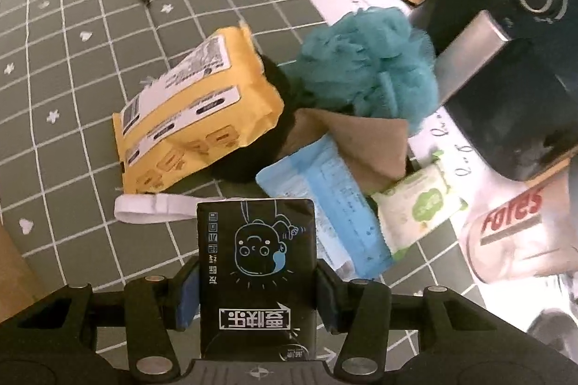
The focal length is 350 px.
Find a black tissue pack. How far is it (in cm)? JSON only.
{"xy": [258, 269], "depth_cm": 12.4}
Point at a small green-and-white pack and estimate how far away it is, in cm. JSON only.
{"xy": [417, 208], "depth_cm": 27.2}
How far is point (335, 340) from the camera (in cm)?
24.6
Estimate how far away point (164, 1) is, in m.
0.35
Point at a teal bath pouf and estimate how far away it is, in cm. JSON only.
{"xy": [370, 64], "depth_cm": 24.3}
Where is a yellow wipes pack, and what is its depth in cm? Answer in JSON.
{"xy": [189, 120], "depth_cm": 21.3}
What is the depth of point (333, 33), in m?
0.26
